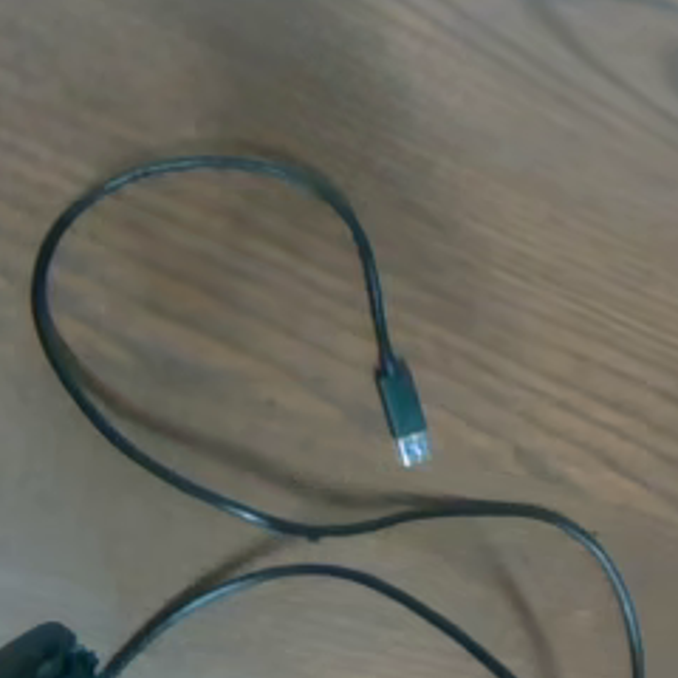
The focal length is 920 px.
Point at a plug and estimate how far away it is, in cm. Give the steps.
Pixel: (399, 394)
Edge pixels: (389, 357), (418, 463)
Span in the image = √((418 − 389)² + (463 − 357)²) = 110 px
Actual span ≈ 4.7 cm
Distance from the camera = focal length × actual span ÷ span in the image = 920 × 4.7 ÷ 110 = 39.3 cm
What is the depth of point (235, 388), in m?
0.367
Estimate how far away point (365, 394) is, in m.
0.391
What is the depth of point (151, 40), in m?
0.383
